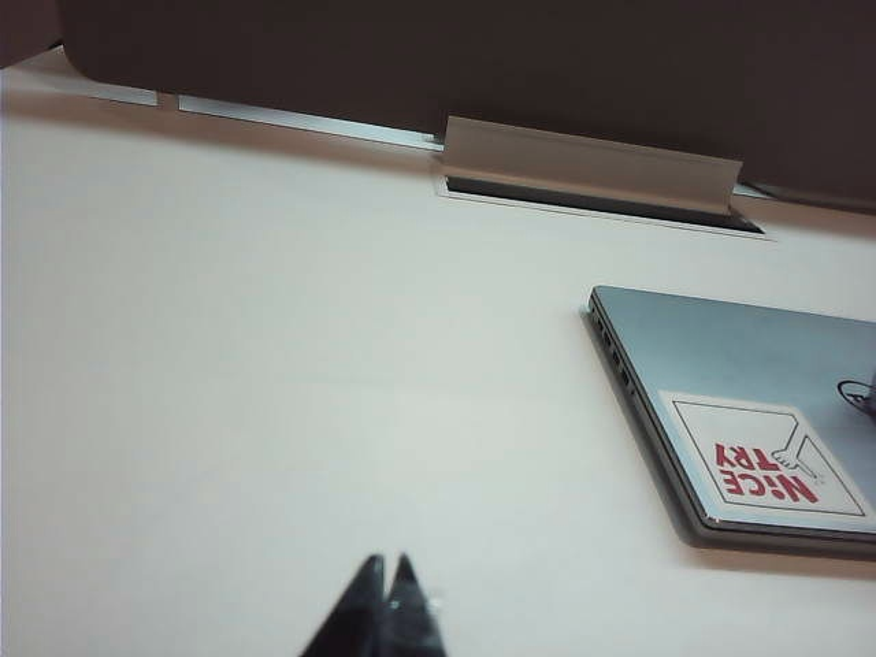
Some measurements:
1. Need to move the gripper away from the white-and-red sticker — which way sideways should it go?
left
2. Quick check: is the laptop to the right of the end effector? Write 1 for yes and 0 for no.
1
3. Would the gripper fingertips undershoot the white-and-red sticker given a forward move of 300 millimeters? Write 1 for yes and 0 for no.
0
